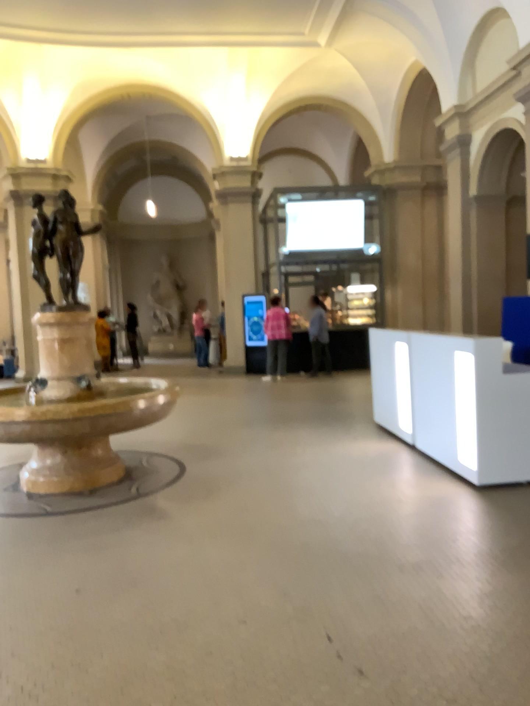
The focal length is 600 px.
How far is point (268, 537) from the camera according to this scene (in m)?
3.78

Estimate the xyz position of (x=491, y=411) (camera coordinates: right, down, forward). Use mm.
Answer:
(1689, 450, 4465)

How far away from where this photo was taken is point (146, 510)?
4367 mm

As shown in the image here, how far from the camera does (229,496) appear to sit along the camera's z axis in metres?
4.62

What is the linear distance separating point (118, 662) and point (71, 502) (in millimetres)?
2233

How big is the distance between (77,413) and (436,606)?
3.06 metres

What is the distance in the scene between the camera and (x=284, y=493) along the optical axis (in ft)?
15.2

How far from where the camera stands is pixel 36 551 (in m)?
3.69

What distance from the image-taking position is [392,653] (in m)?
2.46

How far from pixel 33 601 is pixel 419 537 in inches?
87.8

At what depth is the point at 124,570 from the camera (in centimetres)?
335

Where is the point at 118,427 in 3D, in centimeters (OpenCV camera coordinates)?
(-115, 60, 466)

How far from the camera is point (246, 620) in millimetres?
2771

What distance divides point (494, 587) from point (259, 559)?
4.16 feet

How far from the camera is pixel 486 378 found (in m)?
4.45

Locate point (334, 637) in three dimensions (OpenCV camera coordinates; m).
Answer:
(0.30, 1.25, 2.60)
